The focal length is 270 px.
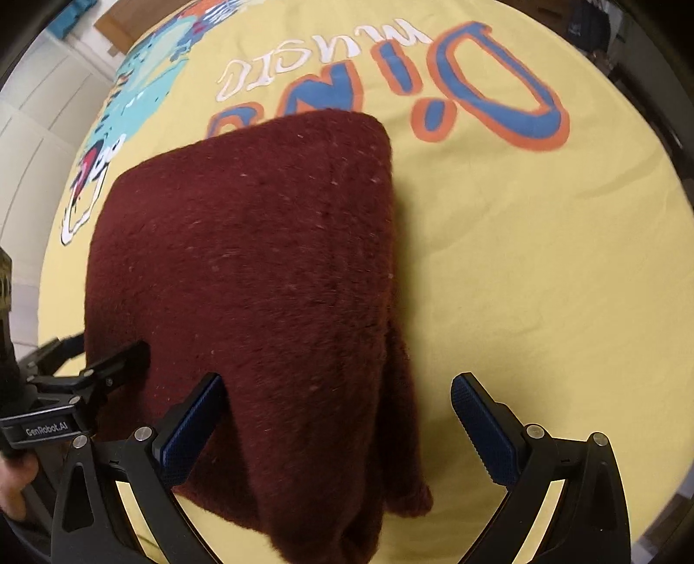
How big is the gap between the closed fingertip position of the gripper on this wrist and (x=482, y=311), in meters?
0.08

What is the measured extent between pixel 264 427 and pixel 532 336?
0.14 meters

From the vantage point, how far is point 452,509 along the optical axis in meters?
0.11

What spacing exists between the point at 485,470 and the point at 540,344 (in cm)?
7.9

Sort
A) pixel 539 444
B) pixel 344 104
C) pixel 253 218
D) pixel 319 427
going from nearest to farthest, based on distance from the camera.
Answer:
pixel 539 444 < pixel 319 427 < pixel 253 218 < pixel 344 104

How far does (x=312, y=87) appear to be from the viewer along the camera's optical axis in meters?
0.19

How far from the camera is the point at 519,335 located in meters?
0.12

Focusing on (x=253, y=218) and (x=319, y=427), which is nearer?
(x=319, y=427)

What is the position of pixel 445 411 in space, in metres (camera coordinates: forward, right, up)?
(0.127, 0.056, -0.062)

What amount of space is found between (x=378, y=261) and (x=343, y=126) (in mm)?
71

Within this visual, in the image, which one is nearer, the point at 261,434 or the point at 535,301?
the point at 261,434

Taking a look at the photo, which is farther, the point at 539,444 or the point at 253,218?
the point at 253,218

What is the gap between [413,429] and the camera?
4.41 inches

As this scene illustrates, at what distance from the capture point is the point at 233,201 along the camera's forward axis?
119 mm

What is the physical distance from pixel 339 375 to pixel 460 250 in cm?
9.6

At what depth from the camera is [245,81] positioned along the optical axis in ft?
0.74

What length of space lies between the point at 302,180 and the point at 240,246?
0.04m

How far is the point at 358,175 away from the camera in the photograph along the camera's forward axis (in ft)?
0.35

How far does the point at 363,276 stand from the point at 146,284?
0.12 m

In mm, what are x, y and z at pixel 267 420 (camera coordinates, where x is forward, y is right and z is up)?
(95, -30, -49)

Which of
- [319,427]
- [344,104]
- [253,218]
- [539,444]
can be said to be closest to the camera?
[539,444]

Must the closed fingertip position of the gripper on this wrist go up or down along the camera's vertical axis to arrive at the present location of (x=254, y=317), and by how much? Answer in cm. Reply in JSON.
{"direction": "up", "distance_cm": 2.8}

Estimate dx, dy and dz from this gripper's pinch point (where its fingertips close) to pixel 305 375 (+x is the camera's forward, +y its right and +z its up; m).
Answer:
(-0.033, -0.015, 0.007)

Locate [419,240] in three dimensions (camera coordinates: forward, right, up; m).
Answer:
(0.145, 0.044, 0.032)

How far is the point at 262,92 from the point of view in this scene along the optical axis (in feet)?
0.68

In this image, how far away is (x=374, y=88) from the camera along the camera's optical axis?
0.563 ft

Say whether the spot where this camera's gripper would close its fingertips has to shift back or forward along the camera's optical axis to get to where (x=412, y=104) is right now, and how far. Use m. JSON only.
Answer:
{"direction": "forward", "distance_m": 0.027}
